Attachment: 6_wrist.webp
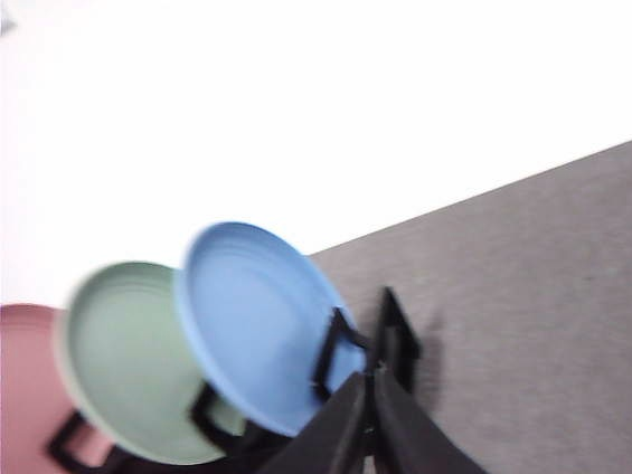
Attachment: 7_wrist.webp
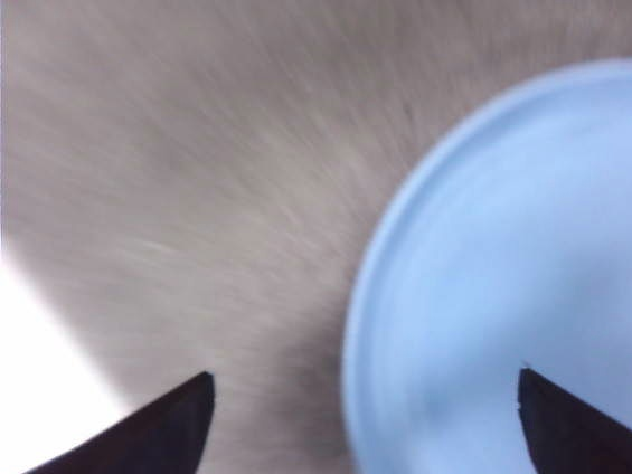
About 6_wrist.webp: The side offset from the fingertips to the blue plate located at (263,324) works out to 90 millimetres left.
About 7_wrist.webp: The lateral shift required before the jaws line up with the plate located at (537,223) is 61 millimetres right.
